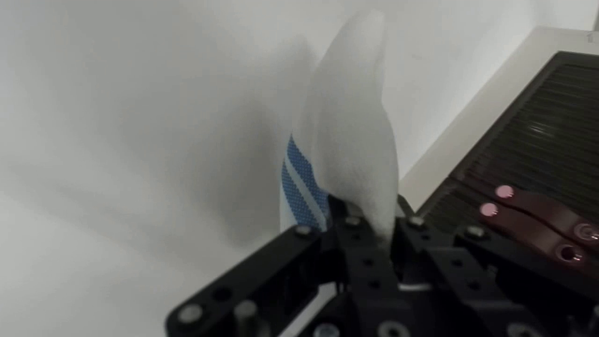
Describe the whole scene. A black mechanical gripper at the bottom of the view holds a piece of white fabric with blue stripes above a plain whitish surface. On the right is a dark, ridged panel with a pale border, and reddish-brown parts with round pinkish ends lie near it.
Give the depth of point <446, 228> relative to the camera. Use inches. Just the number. 14.0
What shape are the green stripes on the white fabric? The stripes are blue, and they're straight bands.
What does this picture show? It shows a close-up of a black gripper pinching a white cloth with blue stripes over a pale surface, beside a dark ridged object.
